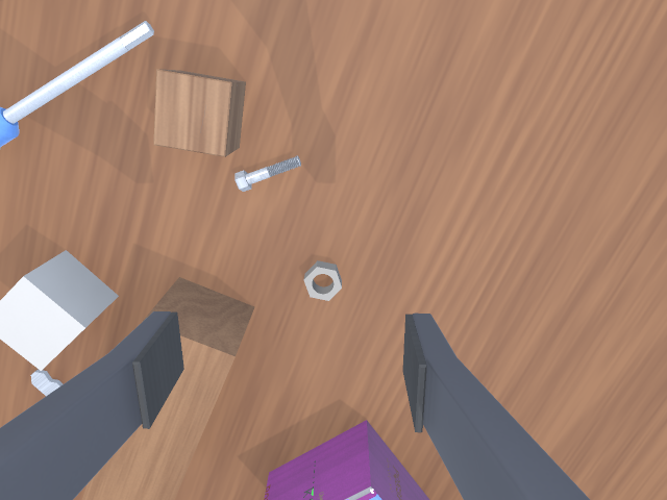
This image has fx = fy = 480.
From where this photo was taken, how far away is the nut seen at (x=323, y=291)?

About 18.6 centimetres

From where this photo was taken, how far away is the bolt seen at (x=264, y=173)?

About 17.0 centimetres

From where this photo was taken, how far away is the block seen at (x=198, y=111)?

About 14.7 centimetres

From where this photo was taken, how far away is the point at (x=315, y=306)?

About 19.3 centimetres

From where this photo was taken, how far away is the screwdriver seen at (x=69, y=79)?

About 15.7 centimetres

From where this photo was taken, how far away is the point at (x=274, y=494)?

About 20.5 centimetres

